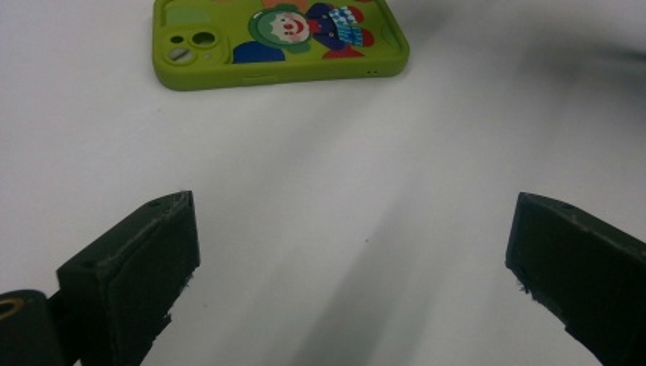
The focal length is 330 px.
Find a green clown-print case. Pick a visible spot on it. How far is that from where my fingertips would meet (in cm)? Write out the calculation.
Where the fingertips would meet: pixel (352, 201), depth ≈ 11.2 cm
Green clown-print case: pixel (227, 41), depth ≈ 18.5 cm
Forward = object depth − fingertip depth = 18.5 − 11.2 = 7.3 cm
Right of the fingertips ≈ -6.3 cm
Down from the fingertips ≈ -8.5 cm
Distance = √(forward² + right² + down²) = √(7.3² + (-6.3)² + (-8.5)²) = 12.9 cm
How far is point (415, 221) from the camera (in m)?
0.154
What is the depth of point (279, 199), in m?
0.151
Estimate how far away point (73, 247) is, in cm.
12.9
